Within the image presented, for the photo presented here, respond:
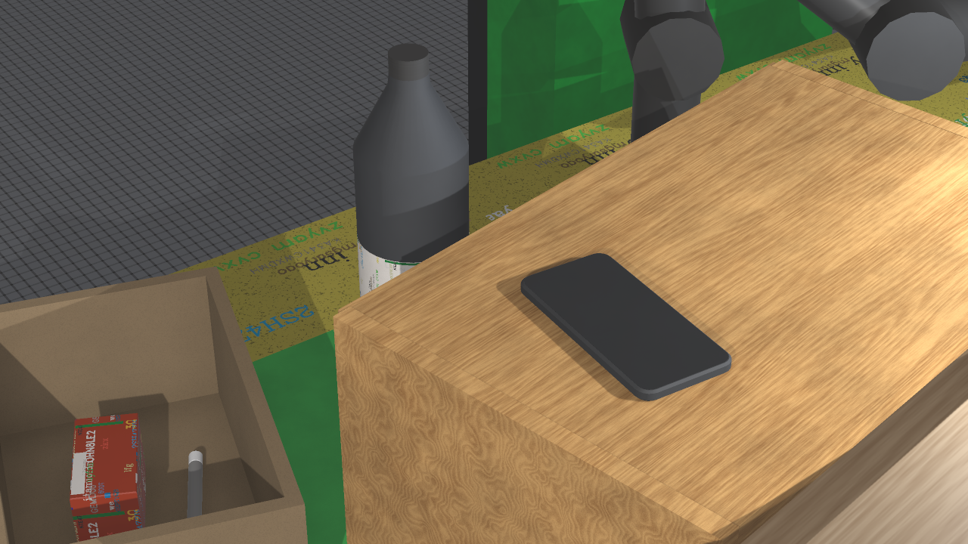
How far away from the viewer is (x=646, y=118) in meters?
1.523

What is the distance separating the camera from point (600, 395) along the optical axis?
3.224 ft

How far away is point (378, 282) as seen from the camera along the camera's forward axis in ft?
4.240

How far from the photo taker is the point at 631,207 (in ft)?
3.807

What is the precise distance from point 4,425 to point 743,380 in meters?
0.639

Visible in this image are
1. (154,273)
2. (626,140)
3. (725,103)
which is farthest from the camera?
(154,273)

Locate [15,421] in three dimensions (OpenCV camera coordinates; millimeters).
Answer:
(-375, 120, 1335)

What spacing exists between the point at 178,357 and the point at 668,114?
0.494m

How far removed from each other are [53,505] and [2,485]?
8.0 cm

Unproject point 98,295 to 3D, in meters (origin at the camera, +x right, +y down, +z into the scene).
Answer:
(-0.300, 0.018, 1.297)

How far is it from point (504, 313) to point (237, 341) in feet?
0.907

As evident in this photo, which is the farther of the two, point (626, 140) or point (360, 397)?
point (626, 140)

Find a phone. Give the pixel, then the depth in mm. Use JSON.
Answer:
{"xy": [625, 326], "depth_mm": 1027}

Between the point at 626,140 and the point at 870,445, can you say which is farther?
the point at 626,140

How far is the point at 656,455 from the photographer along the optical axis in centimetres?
93.7

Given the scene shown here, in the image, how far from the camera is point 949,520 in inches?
41.72

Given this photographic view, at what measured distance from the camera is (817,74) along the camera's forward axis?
1.329 m

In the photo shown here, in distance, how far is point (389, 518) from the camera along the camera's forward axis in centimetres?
110.3
